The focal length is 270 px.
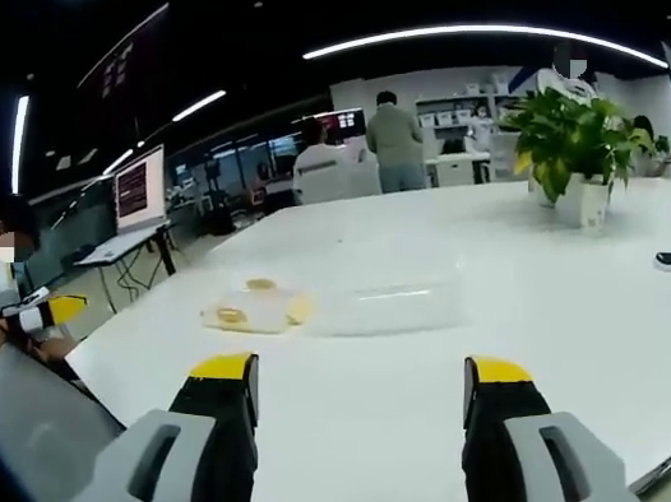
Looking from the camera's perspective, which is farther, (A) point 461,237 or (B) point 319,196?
(B) point 319,196

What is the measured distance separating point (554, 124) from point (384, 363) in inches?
21.98

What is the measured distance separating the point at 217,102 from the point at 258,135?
1.22 metres

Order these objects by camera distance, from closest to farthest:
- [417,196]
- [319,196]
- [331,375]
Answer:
[331,375] → [417,196] → [319,196]

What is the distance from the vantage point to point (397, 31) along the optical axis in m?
2.93

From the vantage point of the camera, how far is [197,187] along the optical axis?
16.022ft

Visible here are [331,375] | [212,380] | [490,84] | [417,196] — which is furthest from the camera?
[490,84]

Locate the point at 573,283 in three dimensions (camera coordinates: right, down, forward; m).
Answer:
(0.347, 0.053, 0.280)

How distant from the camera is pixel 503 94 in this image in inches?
159.59

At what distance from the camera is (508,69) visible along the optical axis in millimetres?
3798

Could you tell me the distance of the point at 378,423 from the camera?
0.20 meters

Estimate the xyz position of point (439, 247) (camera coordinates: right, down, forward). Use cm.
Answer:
(21.0, -0.6, 51.8)

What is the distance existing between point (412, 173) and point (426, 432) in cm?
262.7

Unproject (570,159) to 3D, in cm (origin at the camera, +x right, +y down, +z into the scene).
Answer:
(48.5, -18.7, 37.6)

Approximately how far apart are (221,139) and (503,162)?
5028mm

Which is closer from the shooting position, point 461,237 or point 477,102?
point 461,237

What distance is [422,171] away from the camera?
8.440 ft

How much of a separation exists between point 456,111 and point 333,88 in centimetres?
256.7

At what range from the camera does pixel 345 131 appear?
3250 millimetres

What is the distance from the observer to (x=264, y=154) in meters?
4.91

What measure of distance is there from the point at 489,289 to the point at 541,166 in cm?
33.3

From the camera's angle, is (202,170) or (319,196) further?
(202,170)

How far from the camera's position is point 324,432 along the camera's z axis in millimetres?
199
